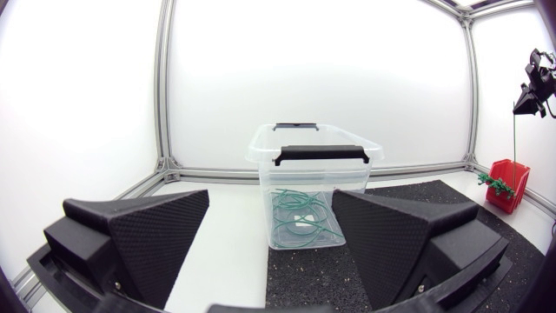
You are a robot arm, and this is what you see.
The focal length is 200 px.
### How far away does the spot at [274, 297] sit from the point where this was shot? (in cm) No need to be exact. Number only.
19

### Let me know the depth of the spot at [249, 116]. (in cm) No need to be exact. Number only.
61

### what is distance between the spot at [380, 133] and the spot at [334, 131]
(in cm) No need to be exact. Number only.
29

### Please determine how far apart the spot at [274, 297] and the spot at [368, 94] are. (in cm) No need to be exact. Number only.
62

